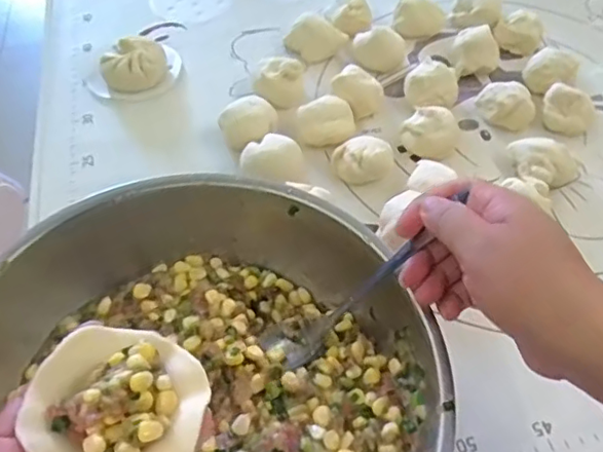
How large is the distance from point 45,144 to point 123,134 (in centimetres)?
6.6

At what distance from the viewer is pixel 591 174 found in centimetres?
50.7

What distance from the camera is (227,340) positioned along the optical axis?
0.361 m

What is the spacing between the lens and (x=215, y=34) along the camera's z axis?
1.985 ft

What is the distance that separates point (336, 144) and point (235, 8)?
22.6cm

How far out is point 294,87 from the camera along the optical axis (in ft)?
1.738

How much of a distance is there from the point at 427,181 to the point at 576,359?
0.215 m

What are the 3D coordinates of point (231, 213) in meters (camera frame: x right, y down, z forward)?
(-0.057, -0.011, 0.497)

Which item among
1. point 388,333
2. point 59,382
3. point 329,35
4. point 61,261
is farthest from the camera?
point 329,35

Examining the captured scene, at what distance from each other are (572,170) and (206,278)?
0.309m

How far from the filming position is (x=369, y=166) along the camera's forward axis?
473 mm

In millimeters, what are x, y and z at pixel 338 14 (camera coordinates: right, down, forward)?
(36, -204, 584)

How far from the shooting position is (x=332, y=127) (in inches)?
19.88

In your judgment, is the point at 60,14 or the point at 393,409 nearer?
the point at 393,409

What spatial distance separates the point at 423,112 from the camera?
50.5cm

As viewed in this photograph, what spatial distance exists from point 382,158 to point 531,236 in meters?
0.207

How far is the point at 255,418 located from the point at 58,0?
1.676 ft

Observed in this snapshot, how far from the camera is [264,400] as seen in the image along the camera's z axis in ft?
1.124

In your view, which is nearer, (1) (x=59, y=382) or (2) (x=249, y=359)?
(1) (x=59, y=382)

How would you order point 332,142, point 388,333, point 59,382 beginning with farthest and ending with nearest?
1. point 332,142
2. point 388,333
3. point 59,382

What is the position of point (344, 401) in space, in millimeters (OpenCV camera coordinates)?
(24, 98, 339)

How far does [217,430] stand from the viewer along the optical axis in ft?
1.099
